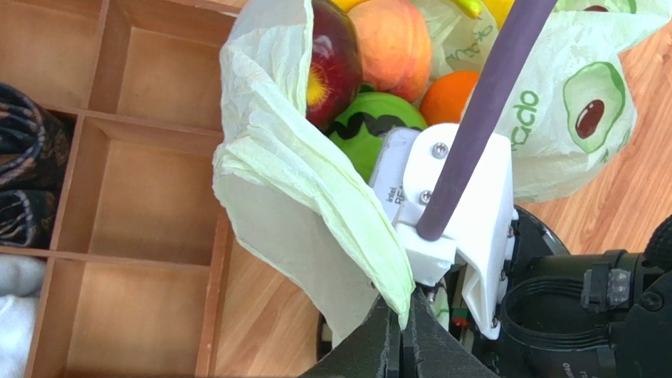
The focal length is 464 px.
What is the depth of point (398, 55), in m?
0.30
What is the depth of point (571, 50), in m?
0.25
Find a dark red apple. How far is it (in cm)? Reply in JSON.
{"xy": [334, 58], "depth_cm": 24.9}
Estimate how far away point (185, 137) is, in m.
0.29
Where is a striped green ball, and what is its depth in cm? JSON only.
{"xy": [365, 121], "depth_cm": 27.1}
